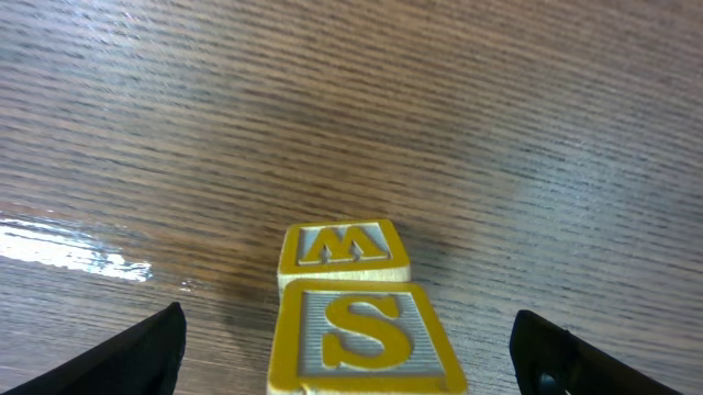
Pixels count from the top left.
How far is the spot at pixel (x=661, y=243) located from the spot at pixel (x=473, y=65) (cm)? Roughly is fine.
9

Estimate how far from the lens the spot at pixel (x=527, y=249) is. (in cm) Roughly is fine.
11

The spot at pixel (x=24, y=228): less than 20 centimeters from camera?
yes

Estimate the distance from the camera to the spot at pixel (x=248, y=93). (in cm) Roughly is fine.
9

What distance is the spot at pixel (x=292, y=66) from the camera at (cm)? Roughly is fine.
9

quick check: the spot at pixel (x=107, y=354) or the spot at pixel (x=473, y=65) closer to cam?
spot at pixel (x=107, y=354)

